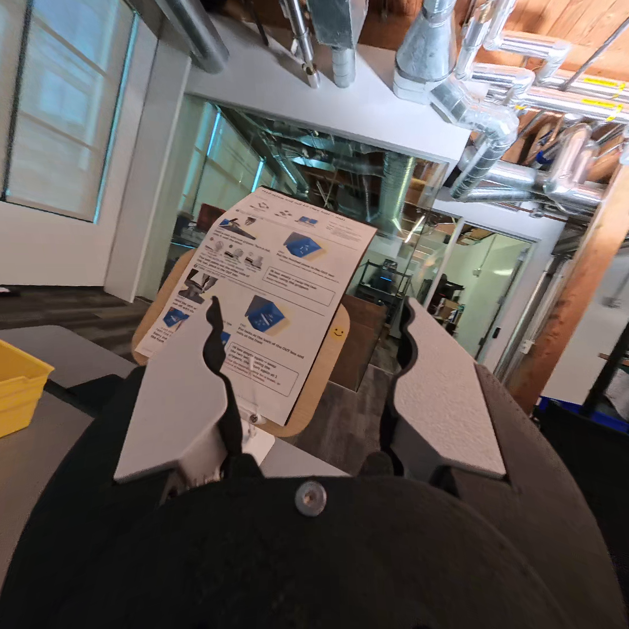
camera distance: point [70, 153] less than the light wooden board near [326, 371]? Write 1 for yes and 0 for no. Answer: 0
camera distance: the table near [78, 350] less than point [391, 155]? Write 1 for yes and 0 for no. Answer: 1
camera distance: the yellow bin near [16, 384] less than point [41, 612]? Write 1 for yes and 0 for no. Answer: 0
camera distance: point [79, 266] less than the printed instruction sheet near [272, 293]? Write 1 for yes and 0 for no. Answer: 0
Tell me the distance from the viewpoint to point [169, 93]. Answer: around 274.3 centimeters
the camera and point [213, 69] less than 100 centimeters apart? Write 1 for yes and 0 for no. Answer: 0
